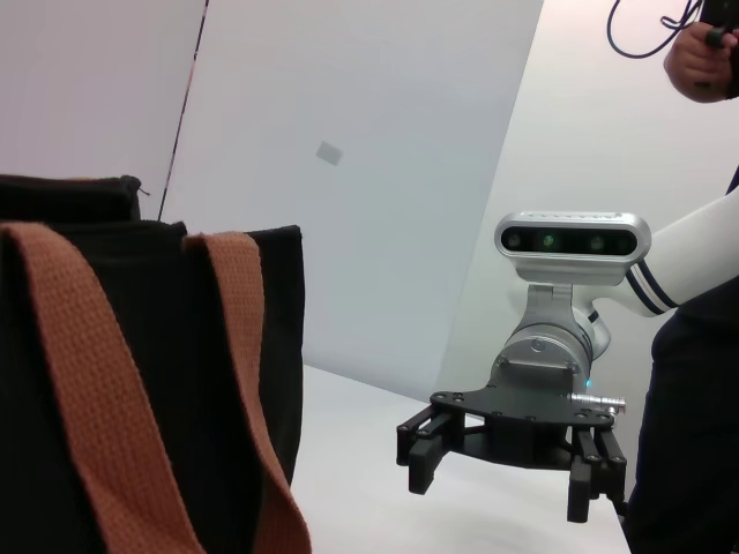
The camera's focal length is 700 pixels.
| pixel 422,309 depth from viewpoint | 90 centimeters |
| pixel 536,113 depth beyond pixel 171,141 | 96 centimeters |
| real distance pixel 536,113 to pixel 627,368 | 74 centimeters |
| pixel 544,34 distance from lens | 182 centimeters |
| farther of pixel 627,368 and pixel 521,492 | pixel 627,368 |
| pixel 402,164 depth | 88 centimeters |
